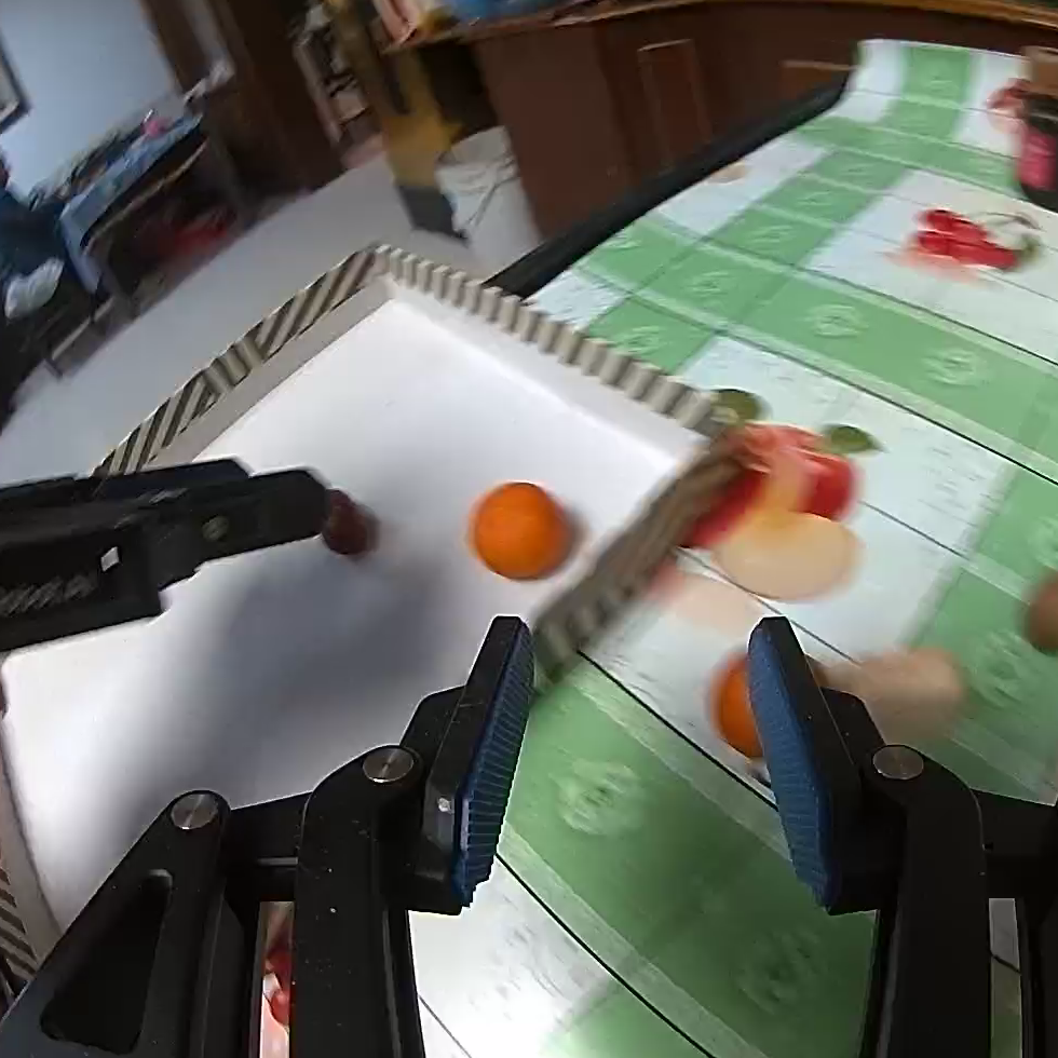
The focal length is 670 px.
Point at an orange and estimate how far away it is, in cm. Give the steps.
Pixel: (518, 532)
Edge pixels: (479, 559), (558, 506)
Span in pixels = √((558 - 479)² + (559 - 506)²) = 95 px
Physical span ≈ 3.0 cm
Distance from the camera = focal length × physical span / span in pixels = 670 × 3.0 / 95 = 21.2 cm
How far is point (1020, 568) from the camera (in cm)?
18.0
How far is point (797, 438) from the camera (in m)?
0.235
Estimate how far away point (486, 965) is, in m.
0.136
